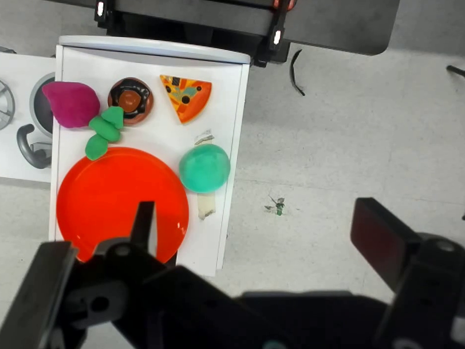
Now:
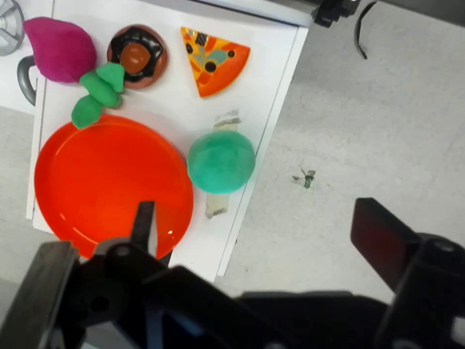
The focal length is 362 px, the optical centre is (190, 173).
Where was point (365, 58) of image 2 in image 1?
[303, 95]
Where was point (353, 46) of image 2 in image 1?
[291, 86]
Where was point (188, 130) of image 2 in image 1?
[175, 151]
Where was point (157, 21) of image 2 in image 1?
[141, 74]
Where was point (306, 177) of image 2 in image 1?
[277, 205]
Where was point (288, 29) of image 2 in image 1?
[235, 67]
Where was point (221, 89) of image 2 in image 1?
[196, 115]
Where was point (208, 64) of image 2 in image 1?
[183, 98]
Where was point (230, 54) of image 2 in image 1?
[198, 89]
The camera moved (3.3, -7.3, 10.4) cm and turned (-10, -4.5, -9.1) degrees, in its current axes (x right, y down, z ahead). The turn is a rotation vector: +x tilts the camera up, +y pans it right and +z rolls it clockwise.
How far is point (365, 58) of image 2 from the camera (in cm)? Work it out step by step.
Match in image 1: (303, 95)
Lens distortion: small
Without the rotation = (303, 95) rotated by (10, 4.5, 9.1) degrees = (359, 46)
Disparity in y = 46 - 58 = -12 px
Pixels from centre = 46 - 173 = -127 px
Depth = (focal length * move down - pixels from centre * move ahead) / disparity = (362 * (-7.3) - (-127) * 10.4) / (-12) = (-2642.6 - (-1320.8)) / (-12) = -1321.8 / (-12) = 110.1 cm
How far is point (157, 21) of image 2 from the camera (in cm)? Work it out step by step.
Match in image 1: (141, 74)
Lens distortion: small
Without the rotation = (141, 74) rotated by (10, 4.5, 9.1) degrees = (190, -2)
Disparity in x = 190 - 157 = 33 px
Pixels from centre = 190 - 190 = 0 px
Depth = (focal length * move right - pixels from centre * move ahead) / disparity = (362 * 3.3 - 0 * 10.4) / 33 = (1194.6 - 0) / 33 = 1194.6 / 33 = 36.2 cm
